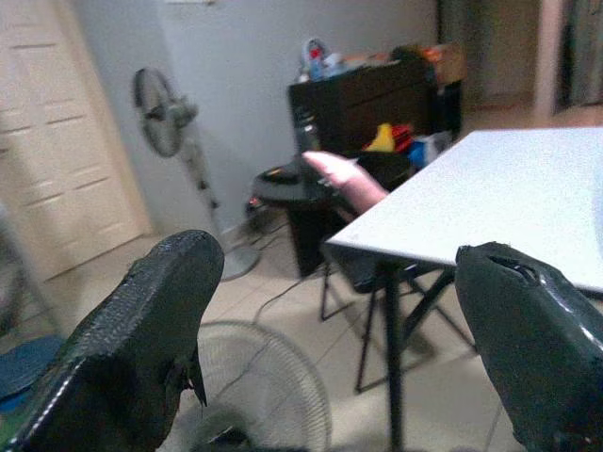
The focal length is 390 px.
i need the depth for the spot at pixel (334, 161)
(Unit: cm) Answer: about 103.8 cm
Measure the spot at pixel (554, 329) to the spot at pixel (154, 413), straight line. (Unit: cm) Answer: about 7.2 cm
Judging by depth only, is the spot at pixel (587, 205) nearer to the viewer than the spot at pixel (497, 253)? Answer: no
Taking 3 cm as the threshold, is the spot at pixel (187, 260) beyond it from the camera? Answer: yes
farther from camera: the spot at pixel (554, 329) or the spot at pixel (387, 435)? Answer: the spot at pixel (387, 435)
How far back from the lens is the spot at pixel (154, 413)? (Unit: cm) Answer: about 6.9 cm
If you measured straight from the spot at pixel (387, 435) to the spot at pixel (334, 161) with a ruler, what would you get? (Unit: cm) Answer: about 72.8 cm
